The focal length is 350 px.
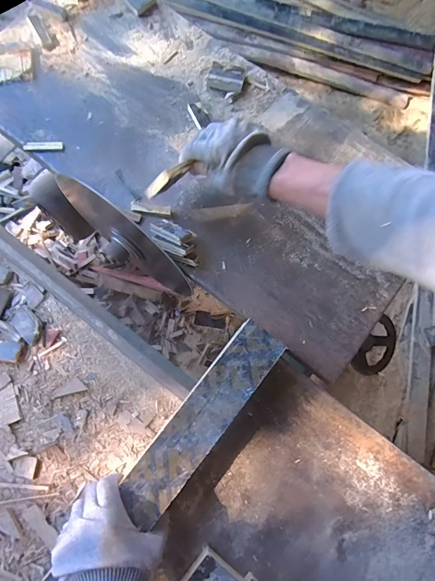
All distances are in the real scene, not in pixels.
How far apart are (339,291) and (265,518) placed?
0.346m

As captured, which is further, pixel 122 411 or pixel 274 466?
pixel 122 411

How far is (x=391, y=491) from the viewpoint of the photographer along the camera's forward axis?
1.560 ft

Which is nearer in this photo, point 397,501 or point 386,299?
point 397,501

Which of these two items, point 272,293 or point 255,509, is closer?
point 255,509

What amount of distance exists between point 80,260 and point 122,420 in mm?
622

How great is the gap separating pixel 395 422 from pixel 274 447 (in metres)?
0.897

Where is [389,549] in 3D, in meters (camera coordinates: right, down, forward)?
(0.232, 0.349, 0.456)

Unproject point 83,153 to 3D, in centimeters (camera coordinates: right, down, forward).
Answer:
(-22.4, -22.6, 58.5)

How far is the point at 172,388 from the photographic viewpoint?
539mm

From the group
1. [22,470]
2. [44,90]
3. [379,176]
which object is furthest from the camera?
[44,90]

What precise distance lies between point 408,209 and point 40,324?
530 millimetres

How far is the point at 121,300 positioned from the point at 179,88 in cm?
54.6

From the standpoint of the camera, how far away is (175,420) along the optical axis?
1.411 feet

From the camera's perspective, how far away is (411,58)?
1598 mm

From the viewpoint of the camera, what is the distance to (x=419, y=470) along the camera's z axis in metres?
0.485

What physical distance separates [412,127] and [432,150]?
18.1 centimetres

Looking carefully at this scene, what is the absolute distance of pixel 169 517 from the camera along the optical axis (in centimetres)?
44.3

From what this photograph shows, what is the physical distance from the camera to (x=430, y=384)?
4.036 feet

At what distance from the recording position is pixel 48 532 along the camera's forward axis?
0.489 m

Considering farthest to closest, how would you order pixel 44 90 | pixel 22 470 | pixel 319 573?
pixel 44 90, pixel 22 470, pixel 319 573

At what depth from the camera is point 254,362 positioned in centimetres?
45.6

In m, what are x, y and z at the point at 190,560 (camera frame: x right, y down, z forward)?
(-0.036, 0.356, 0.434)
